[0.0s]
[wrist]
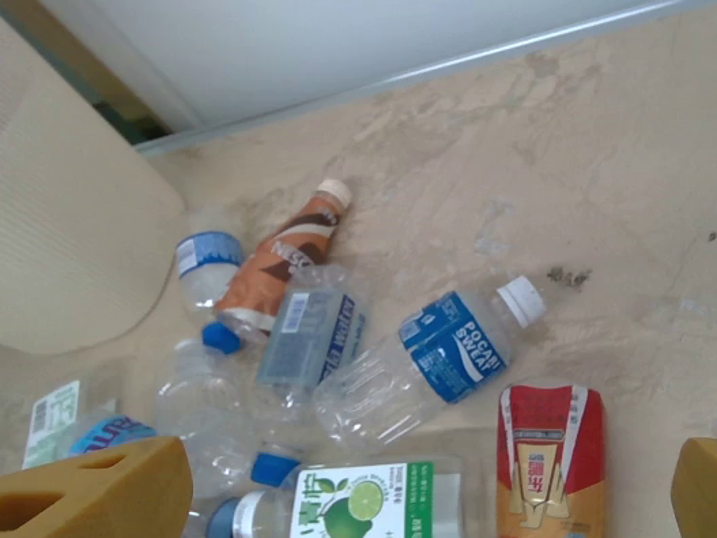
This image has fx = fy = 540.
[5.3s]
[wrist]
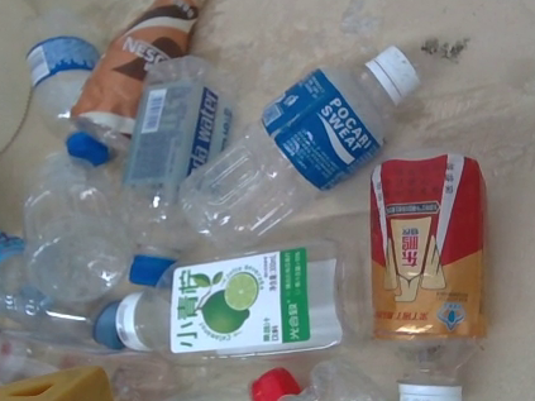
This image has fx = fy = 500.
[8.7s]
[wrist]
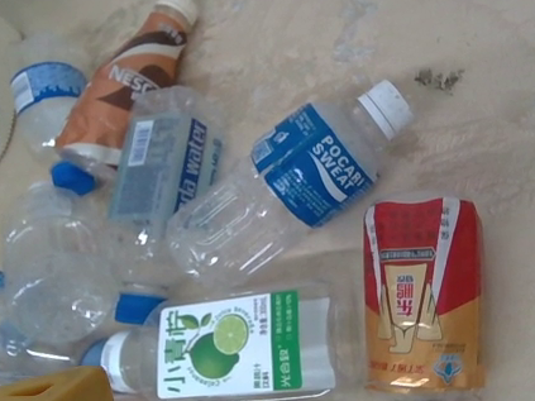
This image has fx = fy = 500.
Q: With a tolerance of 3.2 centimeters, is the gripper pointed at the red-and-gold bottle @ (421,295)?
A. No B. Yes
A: A
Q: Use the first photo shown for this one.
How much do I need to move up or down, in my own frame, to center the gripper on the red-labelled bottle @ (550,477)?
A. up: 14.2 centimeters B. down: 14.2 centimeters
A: B
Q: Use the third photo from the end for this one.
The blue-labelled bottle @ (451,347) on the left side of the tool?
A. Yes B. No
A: B
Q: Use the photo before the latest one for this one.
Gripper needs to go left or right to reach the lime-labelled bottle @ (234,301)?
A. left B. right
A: A
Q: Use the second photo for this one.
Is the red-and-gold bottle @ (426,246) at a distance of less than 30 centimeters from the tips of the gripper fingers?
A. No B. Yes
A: B
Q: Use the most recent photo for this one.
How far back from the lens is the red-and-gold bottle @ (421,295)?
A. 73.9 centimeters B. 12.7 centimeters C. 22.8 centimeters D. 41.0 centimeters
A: C
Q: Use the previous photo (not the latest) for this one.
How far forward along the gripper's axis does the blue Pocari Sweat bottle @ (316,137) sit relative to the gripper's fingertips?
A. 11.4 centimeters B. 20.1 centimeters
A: B
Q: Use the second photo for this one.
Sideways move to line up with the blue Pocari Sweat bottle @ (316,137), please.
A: Left: 1.2 centimeters.
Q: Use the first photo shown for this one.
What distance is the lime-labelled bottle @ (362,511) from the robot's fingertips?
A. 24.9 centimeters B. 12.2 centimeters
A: A
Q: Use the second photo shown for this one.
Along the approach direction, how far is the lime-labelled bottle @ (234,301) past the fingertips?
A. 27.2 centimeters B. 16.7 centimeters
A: B
